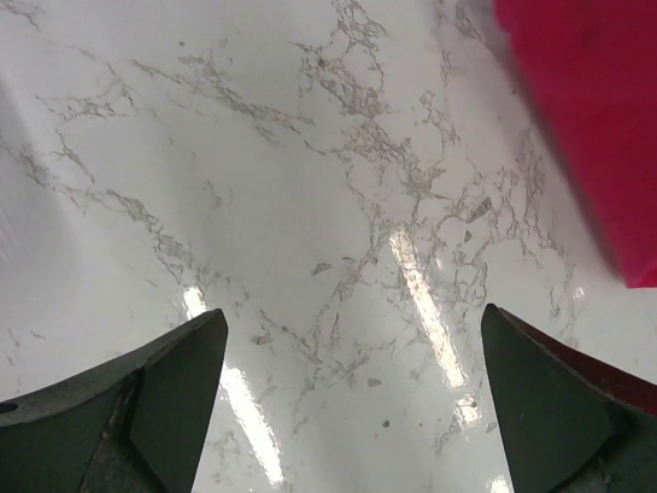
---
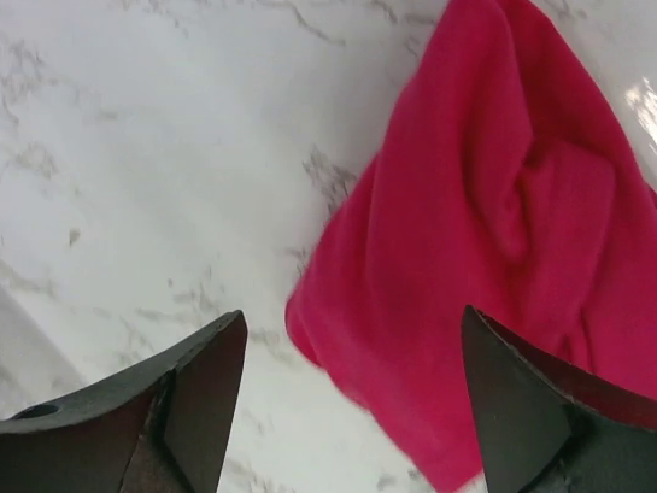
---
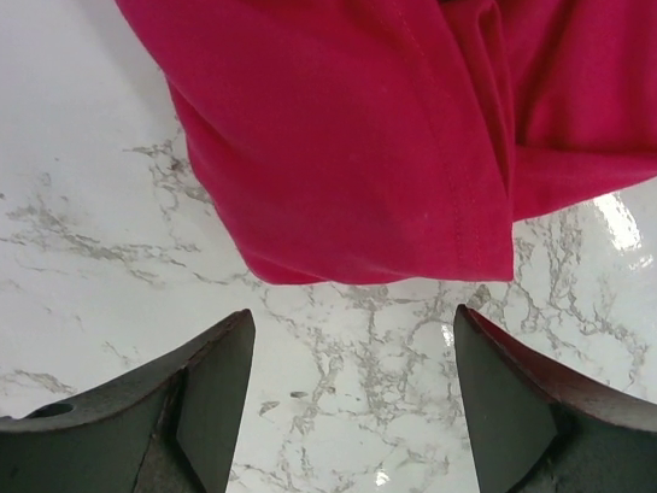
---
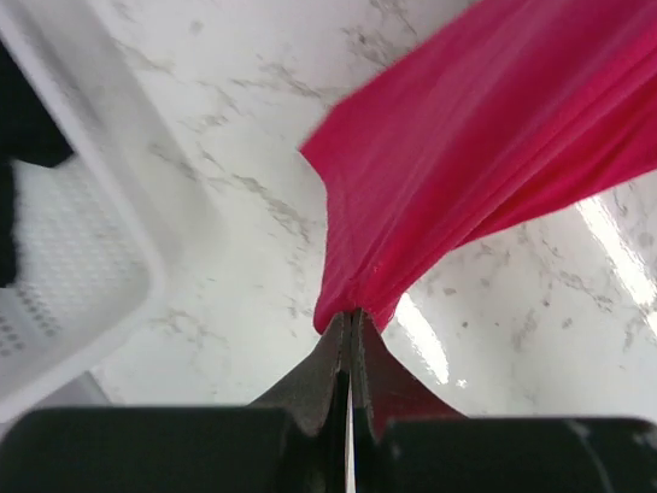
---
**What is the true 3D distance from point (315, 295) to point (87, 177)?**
About 231 millimetres.

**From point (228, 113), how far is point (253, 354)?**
It's about 218 millimetres.

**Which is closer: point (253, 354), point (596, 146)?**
That would be point (596, 146).

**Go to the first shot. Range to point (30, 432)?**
Somewhere near 63 millimetres.

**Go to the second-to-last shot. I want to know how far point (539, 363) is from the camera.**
Depth: 96 millimetres.

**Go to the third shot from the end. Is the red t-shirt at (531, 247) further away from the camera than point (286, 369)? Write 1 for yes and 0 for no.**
0

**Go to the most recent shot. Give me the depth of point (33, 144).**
Depth: 416 millimetres.

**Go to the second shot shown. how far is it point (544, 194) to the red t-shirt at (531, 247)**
My estimate is 19 millimetres.

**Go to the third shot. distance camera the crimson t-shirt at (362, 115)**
Approximately 158 millimetres.

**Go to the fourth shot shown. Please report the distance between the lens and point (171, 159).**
Its depth is about 428 millimetres.

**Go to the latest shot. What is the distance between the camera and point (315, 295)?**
Estimated at 425 millimetres.

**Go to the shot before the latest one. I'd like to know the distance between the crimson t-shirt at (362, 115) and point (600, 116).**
I get 87 millimetres.

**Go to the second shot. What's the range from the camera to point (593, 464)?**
I'd estimate 63 millimetres.

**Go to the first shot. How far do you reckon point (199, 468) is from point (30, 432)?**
Approximately 289 millimetres.

